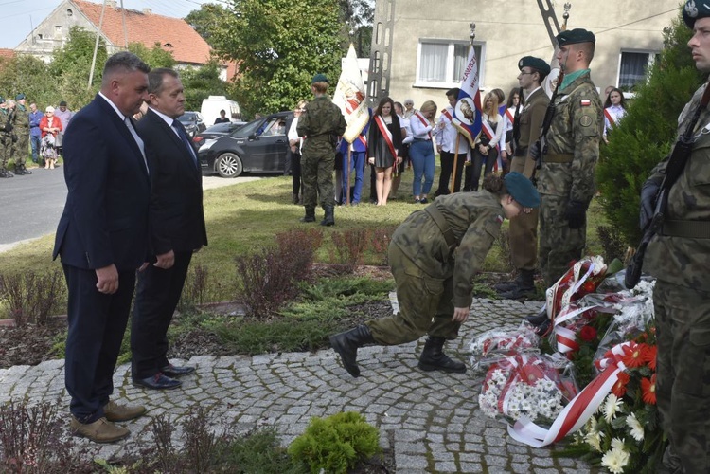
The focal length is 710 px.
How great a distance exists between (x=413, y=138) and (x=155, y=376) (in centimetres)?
1003

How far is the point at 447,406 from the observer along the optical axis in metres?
4.53

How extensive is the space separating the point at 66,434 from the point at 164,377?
3.08 feet

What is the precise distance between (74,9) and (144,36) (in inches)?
262

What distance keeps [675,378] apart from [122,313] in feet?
9.94

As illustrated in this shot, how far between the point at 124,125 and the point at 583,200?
3.62m

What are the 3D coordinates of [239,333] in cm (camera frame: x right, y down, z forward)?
(-94, 79, 582)

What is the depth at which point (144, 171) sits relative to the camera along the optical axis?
4.21 m

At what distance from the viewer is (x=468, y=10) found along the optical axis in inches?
851

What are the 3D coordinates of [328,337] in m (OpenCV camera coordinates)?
(-0.22, 0.82, 5.80)

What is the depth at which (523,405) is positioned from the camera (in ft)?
13.9

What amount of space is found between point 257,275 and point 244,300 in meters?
0.26

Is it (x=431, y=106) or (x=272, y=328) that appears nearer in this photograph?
(x=272, y=328)

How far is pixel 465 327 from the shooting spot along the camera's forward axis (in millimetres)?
6141

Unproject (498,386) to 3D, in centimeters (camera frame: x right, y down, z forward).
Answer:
(90, 93, 444)

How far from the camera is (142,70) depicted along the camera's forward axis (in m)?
4.08

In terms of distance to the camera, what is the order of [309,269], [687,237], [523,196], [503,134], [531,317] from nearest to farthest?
1. [687,237]
2. [523,196]
3. [531,317]
4. [309,269]
5. [503,134]

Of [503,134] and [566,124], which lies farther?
[503,134]

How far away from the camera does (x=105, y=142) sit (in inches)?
153

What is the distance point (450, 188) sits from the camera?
14.5m

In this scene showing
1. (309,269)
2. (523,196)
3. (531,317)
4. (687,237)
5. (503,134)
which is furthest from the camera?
(503,134)

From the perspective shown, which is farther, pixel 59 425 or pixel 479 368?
pixel 479 368

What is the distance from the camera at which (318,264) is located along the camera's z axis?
27.2 ft
